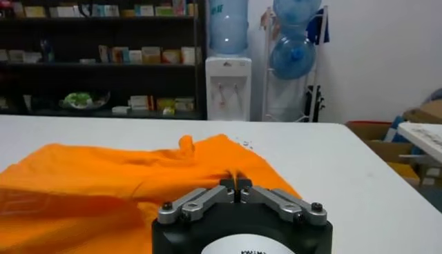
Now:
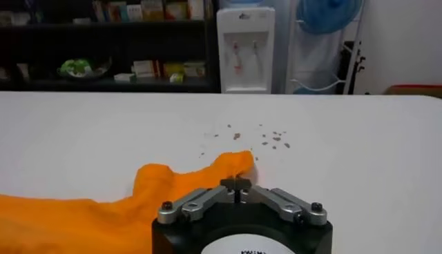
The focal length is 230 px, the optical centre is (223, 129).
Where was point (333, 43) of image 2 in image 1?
[299, 87]
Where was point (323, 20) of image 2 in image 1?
[288, 69]
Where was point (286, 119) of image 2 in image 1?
[252, 134]
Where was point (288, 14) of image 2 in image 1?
[262, 63]
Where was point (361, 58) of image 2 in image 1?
[321, 98]
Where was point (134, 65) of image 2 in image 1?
[130, 99]
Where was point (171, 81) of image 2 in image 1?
[164, 113]
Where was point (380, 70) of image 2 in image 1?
[338, 109]
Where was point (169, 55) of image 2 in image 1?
[162, 92]
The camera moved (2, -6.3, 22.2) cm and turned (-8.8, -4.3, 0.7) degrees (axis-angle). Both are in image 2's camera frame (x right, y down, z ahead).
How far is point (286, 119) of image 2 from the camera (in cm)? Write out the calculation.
In image 1: (252, 134)
Lens distortion: small
Without the rotation = (252, 134) rotated by (8.8, 4.3, -0.7) degrees = (270, 98)
Disparity in y = 98 - 119 = -21 px
Pixels from centre = 98 - 129 = -31 px
Depth = (focal length * move down - pixels from centre * move ahead) / disparity = (230 * (-6.3) - (-31) * 22.2) / (-21) = (-1449 - (-688.2)) / (-21) = -760.8 / (-21) = 36.2 cm
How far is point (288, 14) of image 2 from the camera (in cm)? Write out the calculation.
In image 1: (262, 63)
Lens distortion: small
Without the rotation = (262, 63) rotated by (8.8, 4.3, -0.7) degrees = (282, 21)
Disparity in y = 21 - 14 = 7 px, too small to triangulate
Depth by eye ~ 142.8 cm
